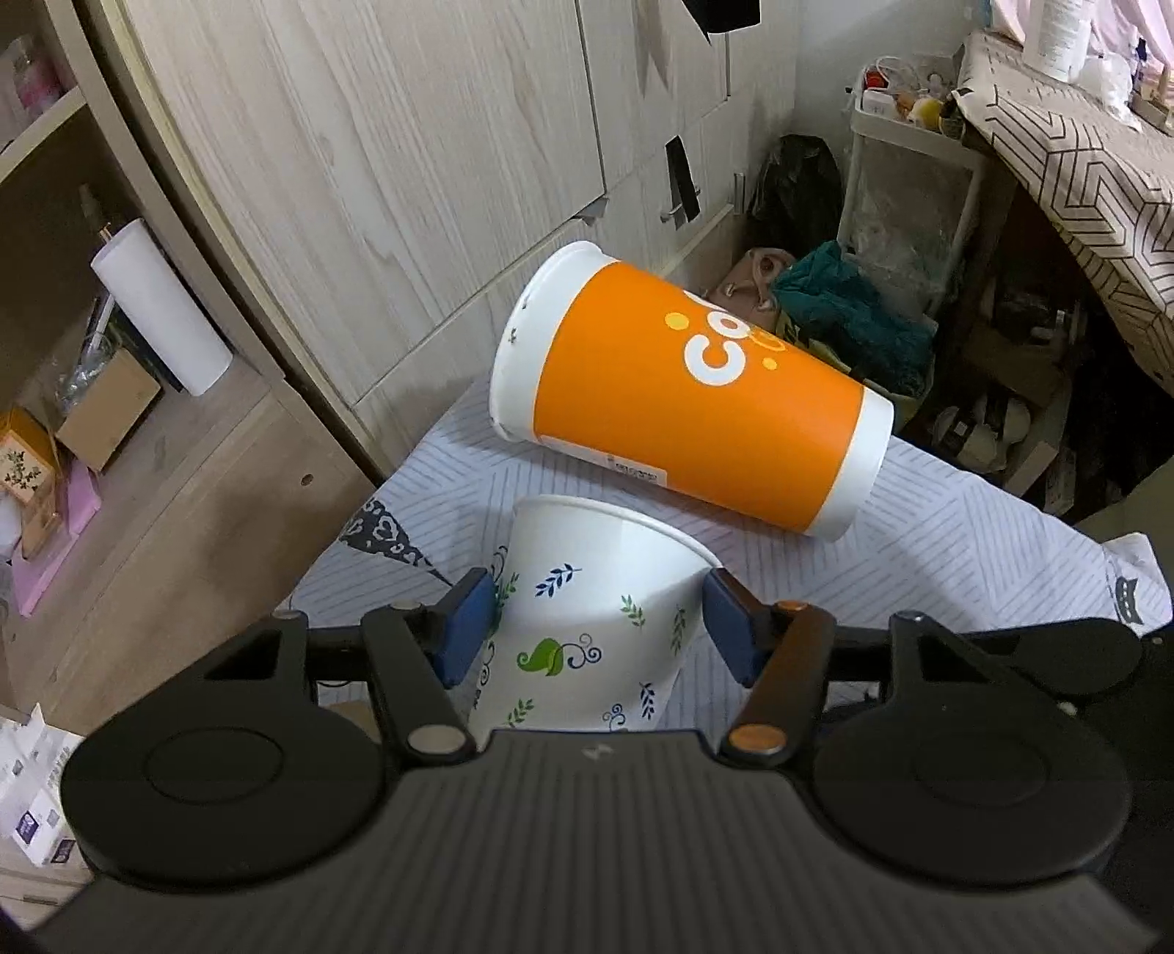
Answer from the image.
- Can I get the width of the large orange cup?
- 0.068 m
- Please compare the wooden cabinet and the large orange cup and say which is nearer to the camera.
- the large orange cup
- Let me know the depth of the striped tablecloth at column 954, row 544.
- 0.195 m
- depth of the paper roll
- 0.352 m
